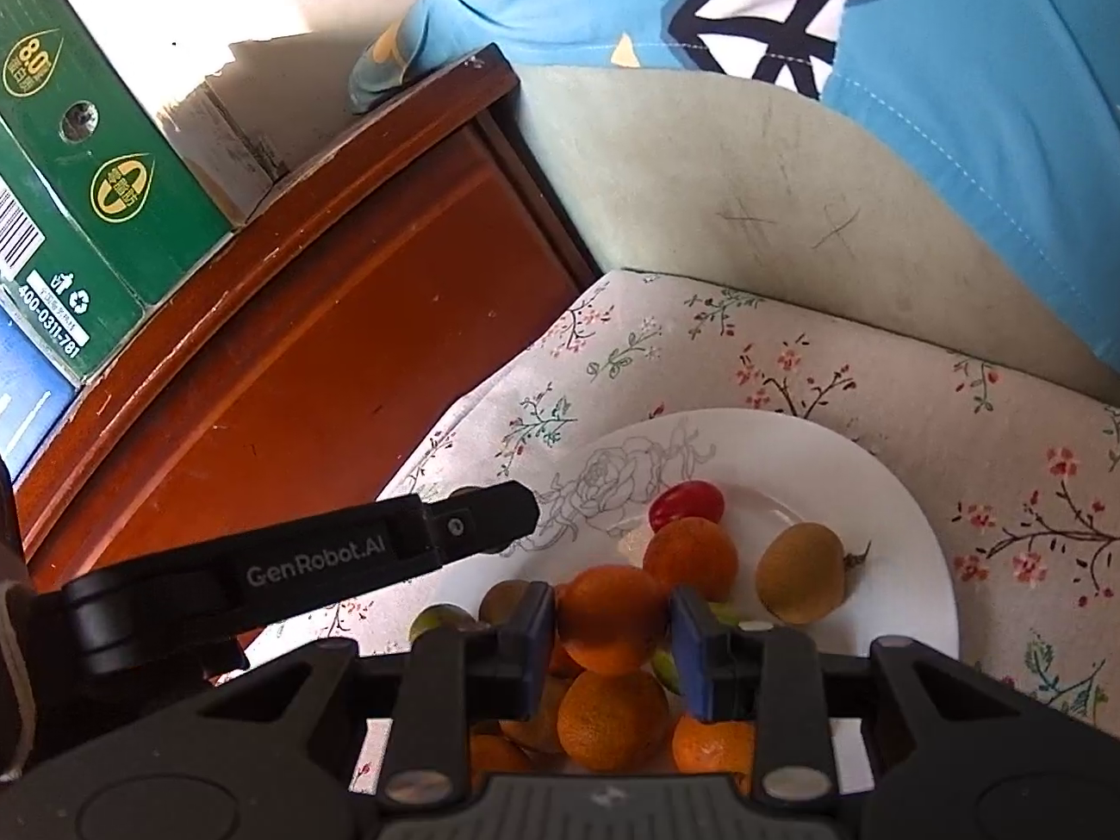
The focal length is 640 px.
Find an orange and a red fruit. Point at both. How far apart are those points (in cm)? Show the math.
Orange: at (610, 613), depth ≈ 12.8 cm
Red fruit: at (685, 501), depth ≈ 21.5 cm
Offset across the image ≈ 3.0 cm
Depth offset = 21.5 − 12.8 = 8.7 cm
Straight-line distance = √(offset across the image² + depth offset²) = √(3.0² + 8.7²) = 9.2 cm
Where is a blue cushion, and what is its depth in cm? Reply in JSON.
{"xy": [1002, 84], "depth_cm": 12.0}
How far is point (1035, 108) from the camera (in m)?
0.12
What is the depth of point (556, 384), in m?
0.33
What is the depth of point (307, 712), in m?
0.07
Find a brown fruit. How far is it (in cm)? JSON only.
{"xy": [804, 571], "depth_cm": 17.1}
